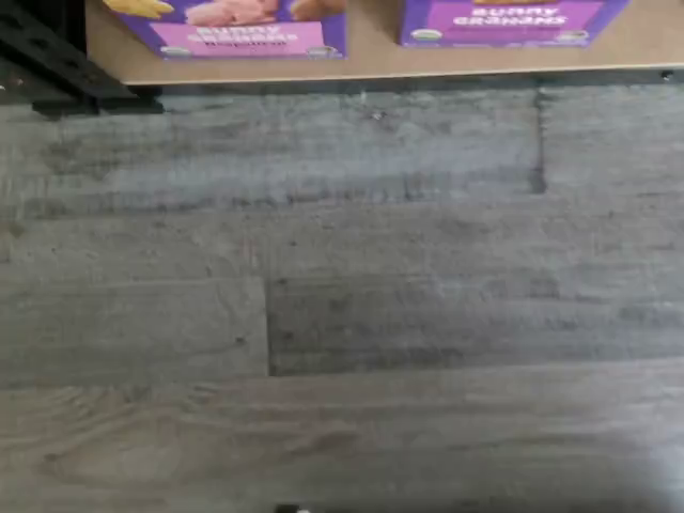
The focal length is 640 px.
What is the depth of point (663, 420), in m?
0.536
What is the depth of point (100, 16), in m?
0.482
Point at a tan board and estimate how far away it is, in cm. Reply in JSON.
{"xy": [644, 37], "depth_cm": 47.4}
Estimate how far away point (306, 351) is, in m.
0.547
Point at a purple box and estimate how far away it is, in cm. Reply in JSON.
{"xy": [435, 24], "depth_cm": 42.8}
